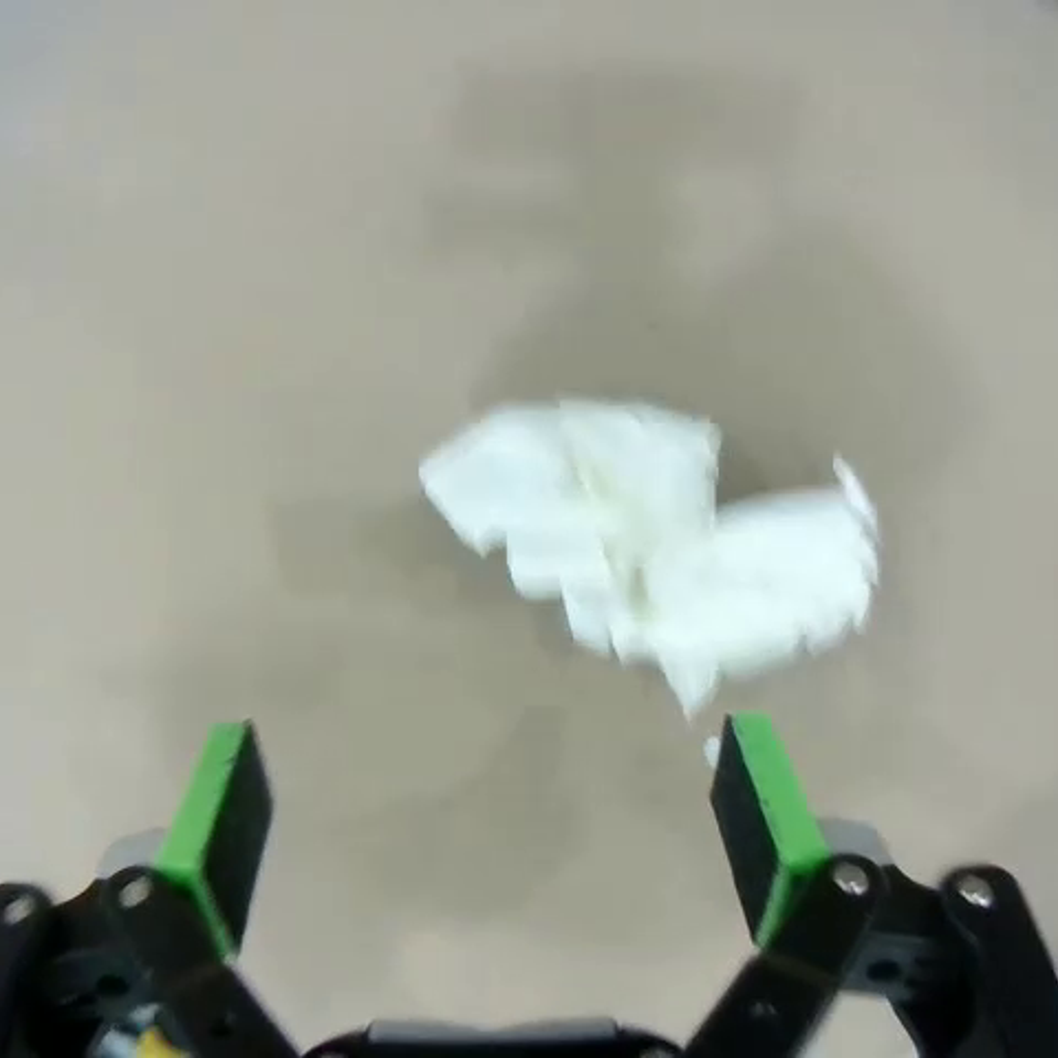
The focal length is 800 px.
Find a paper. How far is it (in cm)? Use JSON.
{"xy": [596, 494], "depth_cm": 16.8}
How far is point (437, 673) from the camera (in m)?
0.222
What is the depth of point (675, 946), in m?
0.258
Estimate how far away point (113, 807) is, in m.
0.261
